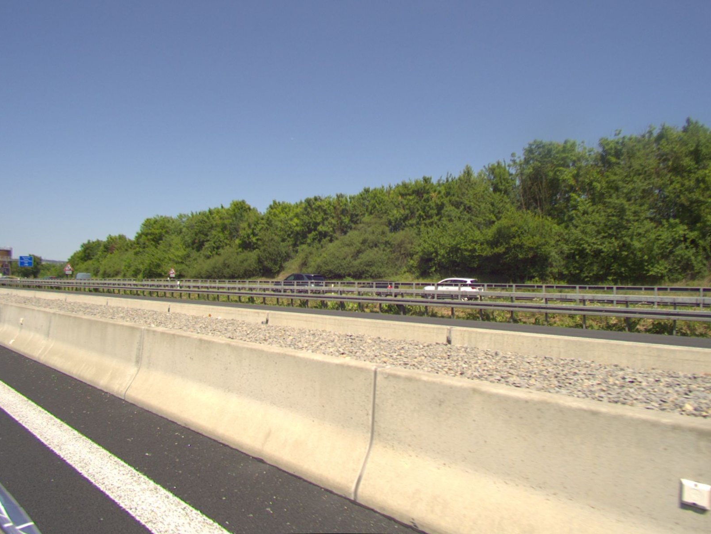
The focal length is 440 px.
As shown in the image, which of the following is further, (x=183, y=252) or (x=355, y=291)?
(x=183, y=252)

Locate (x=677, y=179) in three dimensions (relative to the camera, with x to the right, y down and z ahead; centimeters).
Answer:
(2367, -625, 3348)

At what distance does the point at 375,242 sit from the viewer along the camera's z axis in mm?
51577

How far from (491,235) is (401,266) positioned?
11975mm

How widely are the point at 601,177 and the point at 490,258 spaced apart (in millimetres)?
11514

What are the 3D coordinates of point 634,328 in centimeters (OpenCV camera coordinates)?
(959, 204, 1560)

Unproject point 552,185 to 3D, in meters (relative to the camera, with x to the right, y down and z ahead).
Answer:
(17.90, -7.24, 41.07)

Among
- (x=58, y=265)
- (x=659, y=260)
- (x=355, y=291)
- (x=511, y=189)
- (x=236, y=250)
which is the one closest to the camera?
(x=355, y=291)

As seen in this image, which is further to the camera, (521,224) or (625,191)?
(521,224)

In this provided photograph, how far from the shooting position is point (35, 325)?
7.86 meters

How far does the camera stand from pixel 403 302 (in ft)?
69.2

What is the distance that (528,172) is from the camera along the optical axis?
40961mm

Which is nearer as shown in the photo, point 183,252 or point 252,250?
point 252,250

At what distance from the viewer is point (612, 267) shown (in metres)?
34.8

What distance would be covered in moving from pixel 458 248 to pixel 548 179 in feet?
32.8

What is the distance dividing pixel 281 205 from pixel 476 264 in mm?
41283

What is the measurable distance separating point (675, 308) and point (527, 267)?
79.2 feet

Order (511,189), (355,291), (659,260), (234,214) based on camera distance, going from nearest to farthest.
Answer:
1. (355,291)
2. (659,260)
3. (511,189)
4. (234,214)

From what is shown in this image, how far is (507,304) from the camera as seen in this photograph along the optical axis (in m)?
17.9

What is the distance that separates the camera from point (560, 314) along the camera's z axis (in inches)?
748

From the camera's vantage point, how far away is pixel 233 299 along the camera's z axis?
3324 centimetres

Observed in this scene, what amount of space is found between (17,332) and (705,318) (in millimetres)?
18269

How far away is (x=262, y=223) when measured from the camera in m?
67.2
